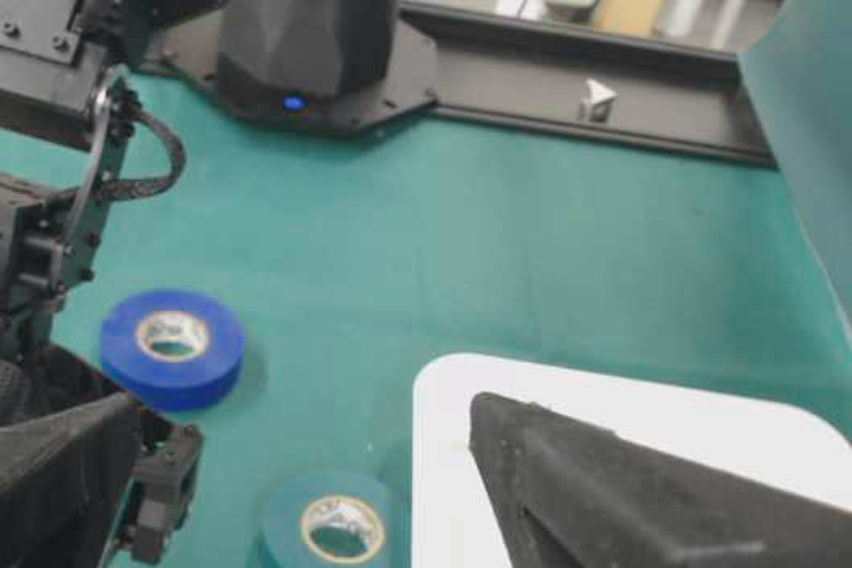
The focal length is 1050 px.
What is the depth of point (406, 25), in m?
0.803
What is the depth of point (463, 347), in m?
0.575
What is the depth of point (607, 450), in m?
0.117
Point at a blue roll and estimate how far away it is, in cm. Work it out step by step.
Location: (170, 342)
Edge pixels: (102, 351), (243, 351)
Size in pixels = 243 - 102 = 141 px
Real size ≈ 6.8 cm
Distance = focal length · real size / size in pixels = 1050 · 6.8 / 141 = 50.6 cm
